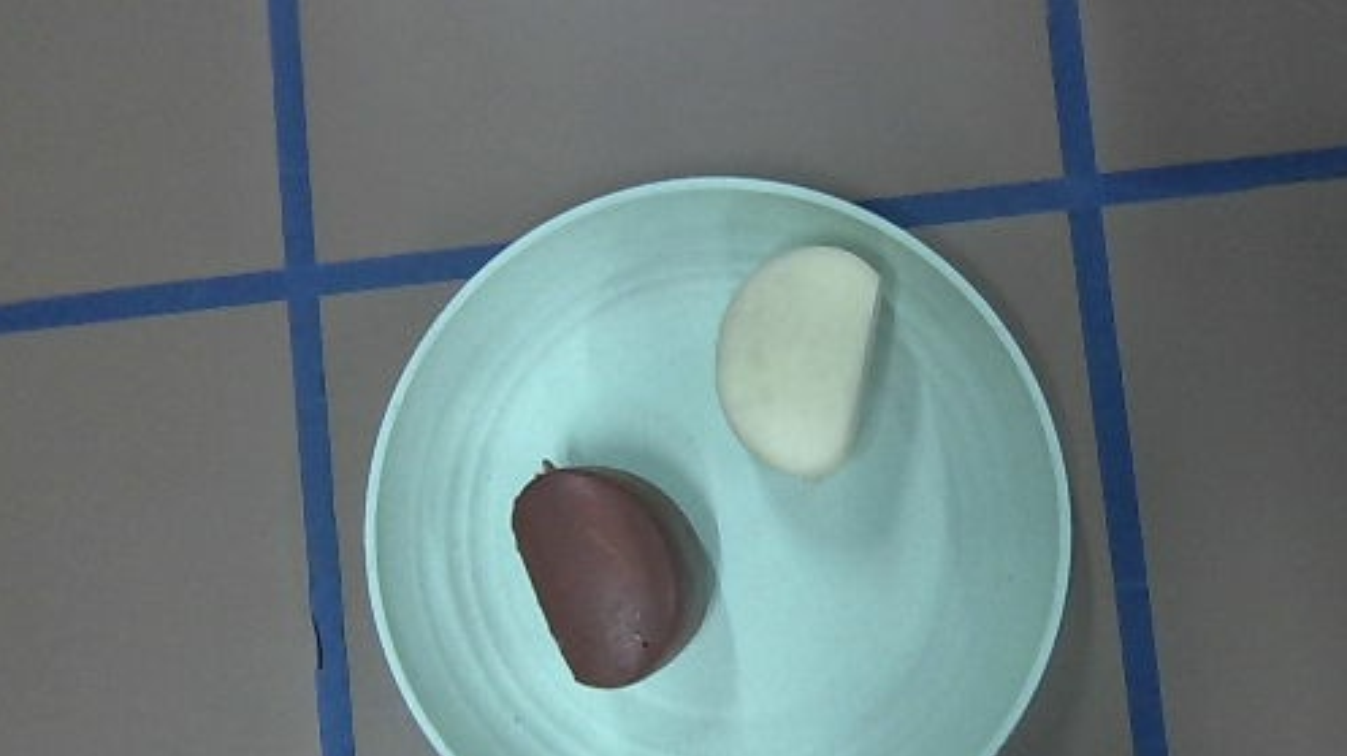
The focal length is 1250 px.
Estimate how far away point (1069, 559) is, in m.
0.346
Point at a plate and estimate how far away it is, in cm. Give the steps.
Location: (865, 657)
Edge pixels: (367, 533), (1069, 533)
Span in the image = 1069 - 367 = 702 px
Real span ≈ 20.0 cm
Distance = focal length · real span / span in the image = 1250 · 20.0 / 702 = 35.6 cm
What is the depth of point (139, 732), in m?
0.388
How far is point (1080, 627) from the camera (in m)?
0.372
